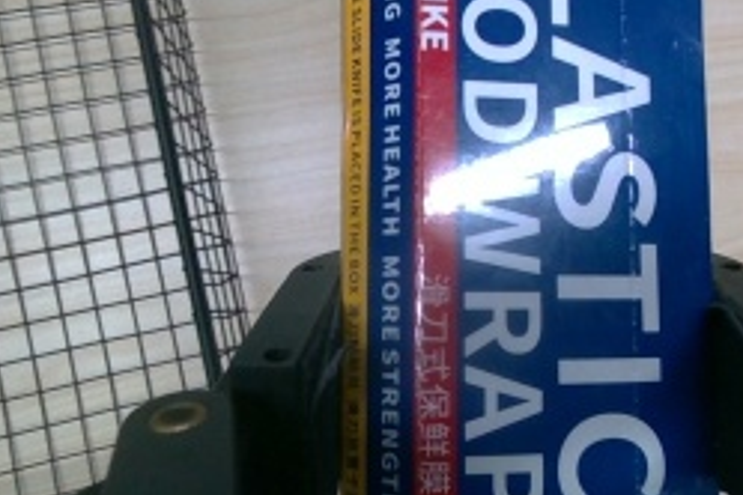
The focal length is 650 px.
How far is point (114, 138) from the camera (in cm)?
24.8
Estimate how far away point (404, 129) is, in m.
0.081
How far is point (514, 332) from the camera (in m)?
0.079
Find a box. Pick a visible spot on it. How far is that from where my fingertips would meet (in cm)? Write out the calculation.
Where the fingertips would meet: pixel (509, 299), depth ~ 11.4 cm
Box: pixel (529, 493), depth ~ 7.6 cm
Ahead = object depth - fingertip depth = 7.6 - 11.4 = -3.8 cm
Right of the fingertips ~ -0.1 cm
Down from the fingertips ~ 2.0 cm
Distance = sqrt(ahead**2 + right**2 + down**2) = sqrt((-3.8)**2 + (-0.1)**2 + 2.0**2) = 4.3 cm
